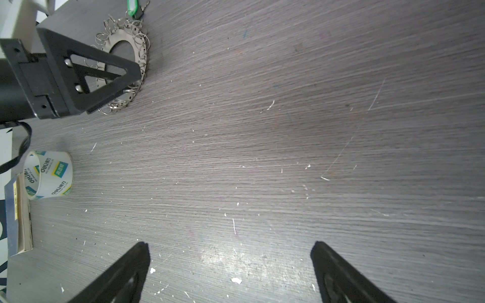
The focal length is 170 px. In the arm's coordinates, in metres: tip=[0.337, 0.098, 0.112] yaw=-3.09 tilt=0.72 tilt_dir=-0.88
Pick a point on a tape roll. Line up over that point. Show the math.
Tape roll: pixel (48, 166)
Spot straight below the gripper: (272, 211)
Gap right in the picture ≈ -0.412 m
Gap up in the picture ≈ 0.048 m
Picture right, in the arm's axes = (cos(yaw), sin(yaw)) = (cos(-3.09), sin(-3.09)) = (-0.999, -0.052)
Picture up, in the arm's axes = (-sin(yaw), cos(yaw)) = (0.052, -0.999)
Move = gap right * picture right + gap up * picture up = -0.412 * (-0.999, -0.052) + 0.048 * (0.052, -0.999) = (0.414, -0.027) m
Target = tip + move = (0.337, 0.098) + (0.414, -0.027) = (0.751, 0.071) m
Length of the move = sqrt(0.414^2 + (-0.027)^2) = 0.415 m
Lined up already (within 0.02 m)? 0.415 >= 0.02, so no
